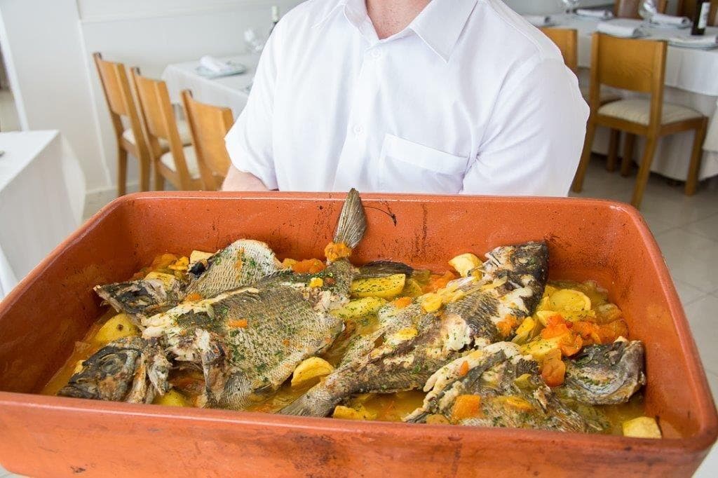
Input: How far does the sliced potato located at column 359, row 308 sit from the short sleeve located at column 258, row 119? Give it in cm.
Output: 42.2 cm
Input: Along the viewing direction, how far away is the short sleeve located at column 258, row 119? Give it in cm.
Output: 135.8 cm
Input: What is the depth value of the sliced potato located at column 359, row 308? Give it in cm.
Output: 104.3 cm
